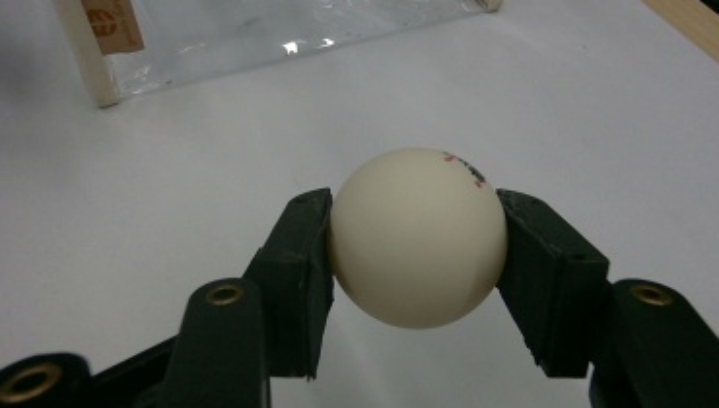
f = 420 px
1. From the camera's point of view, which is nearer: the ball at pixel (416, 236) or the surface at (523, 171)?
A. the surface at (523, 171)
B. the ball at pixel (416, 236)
B
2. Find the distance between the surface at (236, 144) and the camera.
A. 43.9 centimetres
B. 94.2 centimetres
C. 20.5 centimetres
C
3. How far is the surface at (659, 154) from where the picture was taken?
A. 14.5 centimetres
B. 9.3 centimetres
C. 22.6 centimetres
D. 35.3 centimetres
C
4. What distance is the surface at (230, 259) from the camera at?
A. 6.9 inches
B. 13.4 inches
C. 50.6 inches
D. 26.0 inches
A
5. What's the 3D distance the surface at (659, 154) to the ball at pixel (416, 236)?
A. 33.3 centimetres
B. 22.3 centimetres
B
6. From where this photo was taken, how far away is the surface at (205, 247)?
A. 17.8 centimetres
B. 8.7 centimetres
A
